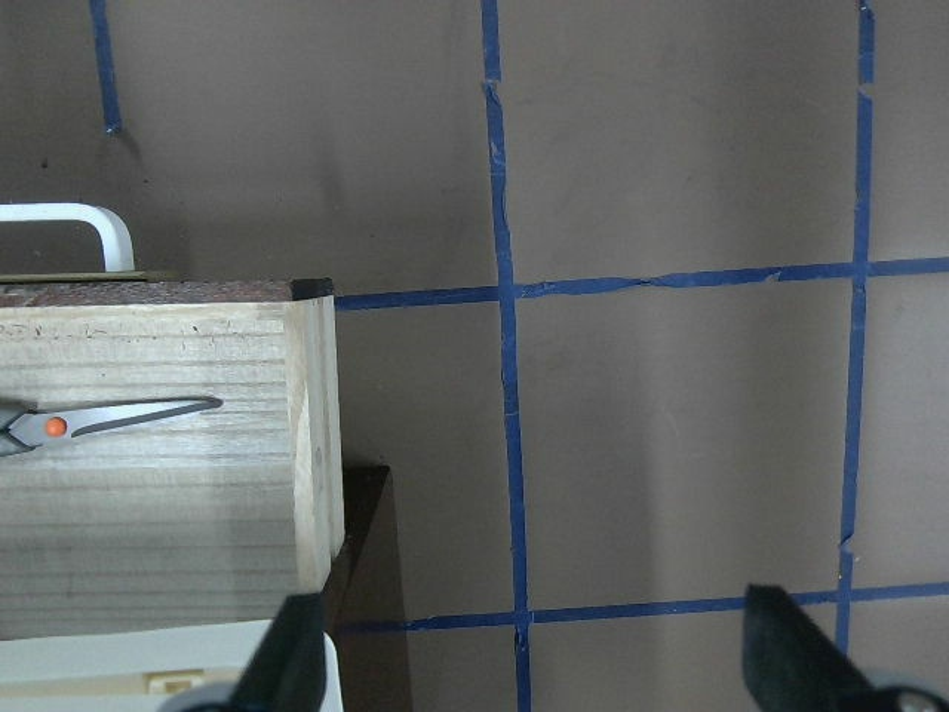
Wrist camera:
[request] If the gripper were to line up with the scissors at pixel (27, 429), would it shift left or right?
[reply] left
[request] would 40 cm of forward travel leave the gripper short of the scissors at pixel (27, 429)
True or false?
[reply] false
